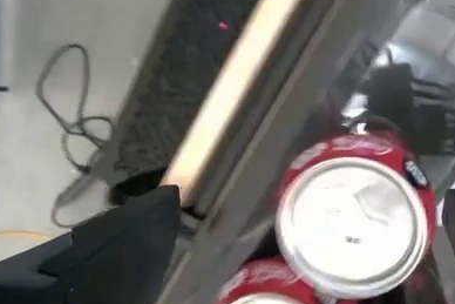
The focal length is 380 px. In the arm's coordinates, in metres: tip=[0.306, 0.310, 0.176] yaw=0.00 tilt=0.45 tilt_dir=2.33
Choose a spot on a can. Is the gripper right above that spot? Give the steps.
Can: at (354, 217)
Where the gripper would land: (335, 189)
Error right in the picture ~ 0.007 m
Error up in the picture ~ -0.010 m
Picture right, in the arm's axes = (cos(yaw), sin(yaw)) = (cos(0.00), sin(0.00)) = (1.000, 0.000)
Picture up, in the arm's axes = (-sin(yaw), cos(yaw)) = (0.000, 1.000)
Move = error right * picture right + error up * picture up = 0.007 * (1.000, 0.000) + (-0.010) * (0.000, 1.000) = (0.007, -0.010) m
New position = tip + move = (0.306, 0.310) + (0.007, -0.010) = (0.313, 0.300) m
Length of the move = sqrt(0.007**2 + (-0.010)**2) = 0.012 m
Lined up (within 0.02 m)? 0.012 < 0.02, so yes
